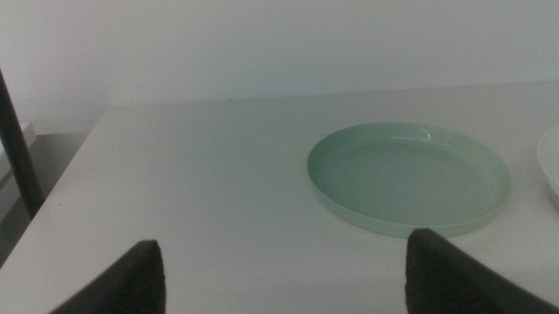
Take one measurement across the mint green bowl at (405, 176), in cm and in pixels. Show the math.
True span ≈ 17.8 cm
Edge pixels: (312, 180), (510, 180)
Span in pixels = 510 - 312 = 198 px
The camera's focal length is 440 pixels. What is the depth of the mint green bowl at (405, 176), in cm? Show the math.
Distance from the camera = focal length * true span / span in pixels = 440 * 17.8 / 198 = 39.6 cm
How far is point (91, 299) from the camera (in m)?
0.085
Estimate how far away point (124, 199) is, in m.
0.430
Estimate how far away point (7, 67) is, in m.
0.596
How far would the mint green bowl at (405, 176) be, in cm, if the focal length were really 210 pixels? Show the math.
Distance from the camera = focal length * true span / span in pixels = 210 * 17.8 / 198 = 18.9 cm
